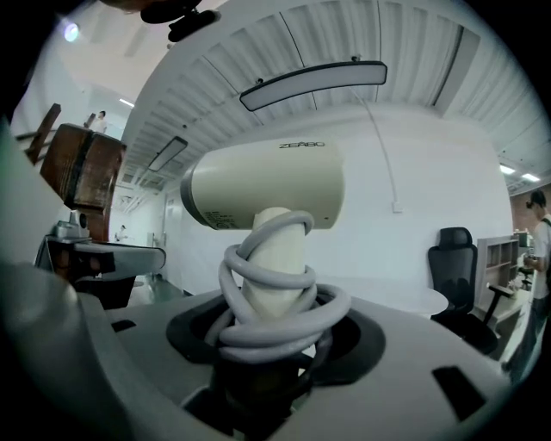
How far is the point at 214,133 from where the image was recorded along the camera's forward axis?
7.072 feet

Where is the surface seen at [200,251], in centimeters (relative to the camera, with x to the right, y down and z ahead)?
(-136.0, 58.4, 217.0)

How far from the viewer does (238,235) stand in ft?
5.893

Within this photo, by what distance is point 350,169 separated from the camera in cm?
126.7

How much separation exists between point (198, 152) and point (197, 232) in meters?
1.885

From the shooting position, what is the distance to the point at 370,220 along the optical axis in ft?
3.584

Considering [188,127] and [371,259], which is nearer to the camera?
[371,259]

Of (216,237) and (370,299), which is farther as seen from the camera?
(216,237)

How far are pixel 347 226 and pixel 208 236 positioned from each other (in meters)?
2.075

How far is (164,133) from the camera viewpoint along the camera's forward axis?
5.963 feet

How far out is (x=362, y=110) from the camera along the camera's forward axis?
129.5cm

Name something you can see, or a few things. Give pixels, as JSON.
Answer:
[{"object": "grey cord", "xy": [274, 296]}]

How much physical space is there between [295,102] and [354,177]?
147.1 cm

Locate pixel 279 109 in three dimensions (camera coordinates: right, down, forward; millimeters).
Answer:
(77, -1766, 1729)

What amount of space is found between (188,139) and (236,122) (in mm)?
1108

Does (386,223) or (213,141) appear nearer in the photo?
(386,223)

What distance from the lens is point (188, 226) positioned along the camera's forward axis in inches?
98.88

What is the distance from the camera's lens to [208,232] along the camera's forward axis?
212.0 cm
